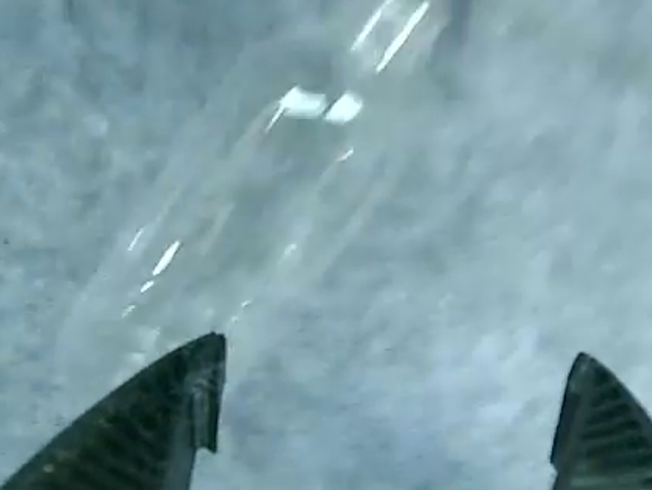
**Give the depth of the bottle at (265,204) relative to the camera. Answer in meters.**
0.174 meters.

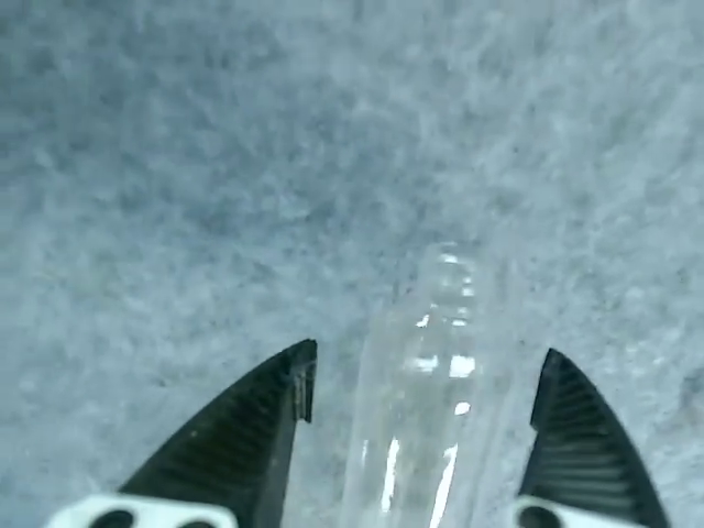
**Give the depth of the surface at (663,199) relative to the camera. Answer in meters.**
0.133 meters.

